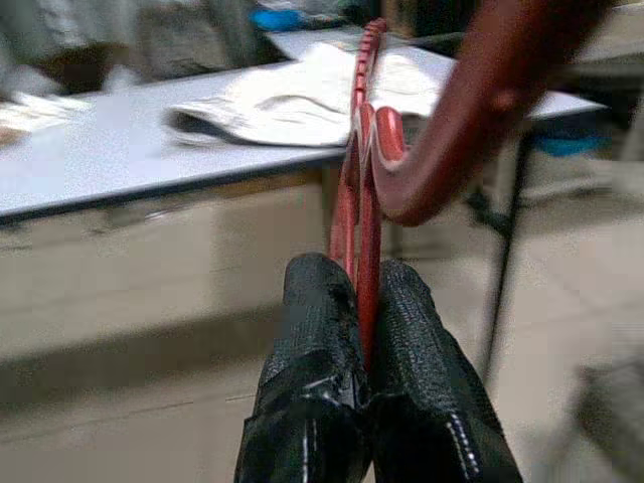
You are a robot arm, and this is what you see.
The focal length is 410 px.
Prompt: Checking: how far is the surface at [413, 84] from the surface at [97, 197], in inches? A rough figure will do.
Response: It's about 17 in.

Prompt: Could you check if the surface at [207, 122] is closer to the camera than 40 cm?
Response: No.

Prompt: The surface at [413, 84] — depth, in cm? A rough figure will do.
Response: I'd say 58 cm.

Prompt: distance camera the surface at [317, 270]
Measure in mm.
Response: Roughly 77 mm from the viewpoint.

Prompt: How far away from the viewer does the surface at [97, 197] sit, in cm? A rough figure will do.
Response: 50 cm.

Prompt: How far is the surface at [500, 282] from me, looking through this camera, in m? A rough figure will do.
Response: 0.79 m, roughly.

